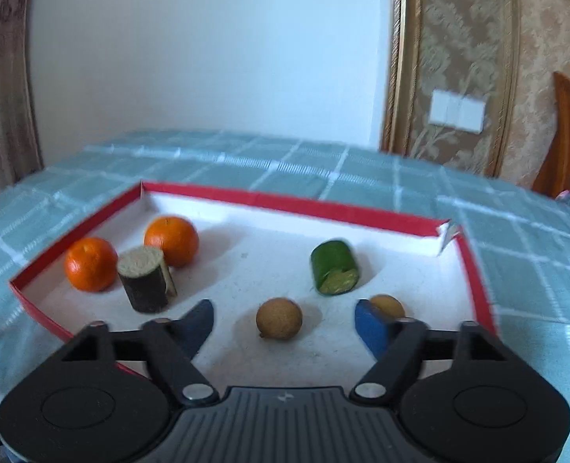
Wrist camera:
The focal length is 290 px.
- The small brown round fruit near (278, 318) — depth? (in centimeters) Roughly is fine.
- 16 centimeters
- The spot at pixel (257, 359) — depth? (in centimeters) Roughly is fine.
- 16 centimeters
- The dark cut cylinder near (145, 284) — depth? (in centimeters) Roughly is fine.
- 17 centimeters
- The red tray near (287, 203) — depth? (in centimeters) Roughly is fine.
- 26 centimeters
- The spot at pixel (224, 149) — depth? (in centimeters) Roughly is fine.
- 50 centimeters
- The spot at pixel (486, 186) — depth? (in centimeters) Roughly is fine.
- 43 centimeters
